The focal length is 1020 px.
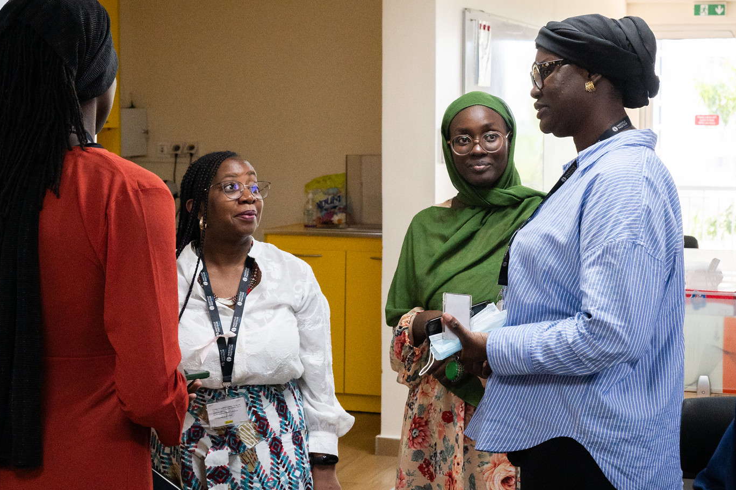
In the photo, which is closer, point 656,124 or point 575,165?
point 575,165

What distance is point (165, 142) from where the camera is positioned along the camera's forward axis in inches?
269

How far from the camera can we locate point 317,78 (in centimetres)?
656

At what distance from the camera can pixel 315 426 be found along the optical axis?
95.4 inches

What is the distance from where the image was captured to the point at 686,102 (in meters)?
9.29

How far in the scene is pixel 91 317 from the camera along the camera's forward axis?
159 cm

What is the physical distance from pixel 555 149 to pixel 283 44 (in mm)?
2093

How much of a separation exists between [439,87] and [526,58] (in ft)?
5.36

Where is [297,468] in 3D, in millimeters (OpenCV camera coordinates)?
(-158, 507, 2336)

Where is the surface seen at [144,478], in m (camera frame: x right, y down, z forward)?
(-0.36, 0.38, 1.68)

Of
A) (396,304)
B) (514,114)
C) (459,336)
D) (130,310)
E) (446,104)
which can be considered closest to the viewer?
(130,310)

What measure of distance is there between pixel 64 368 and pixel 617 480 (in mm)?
904

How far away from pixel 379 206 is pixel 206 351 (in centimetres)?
425

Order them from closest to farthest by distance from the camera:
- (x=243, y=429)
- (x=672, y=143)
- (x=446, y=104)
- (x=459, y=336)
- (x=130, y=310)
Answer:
1. (x=130, y=310)
2. (x=459, y=336)
3. (x=243, y=429)
4. (x=446, y=104)
5. (x=672, y=143)

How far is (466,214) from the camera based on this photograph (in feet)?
9.22

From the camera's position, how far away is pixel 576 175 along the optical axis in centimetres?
175

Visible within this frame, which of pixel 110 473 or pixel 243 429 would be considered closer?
pixel 110 473

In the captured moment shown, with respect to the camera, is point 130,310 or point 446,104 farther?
point 446,104

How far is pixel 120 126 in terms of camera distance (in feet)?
21.8

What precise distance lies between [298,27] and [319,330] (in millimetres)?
4432

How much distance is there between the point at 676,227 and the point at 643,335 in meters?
0.21

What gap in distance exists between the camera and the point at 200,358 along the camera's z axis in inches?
88.4

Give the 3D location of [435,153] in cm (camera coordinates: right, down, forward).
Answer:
(33, -45, 502)
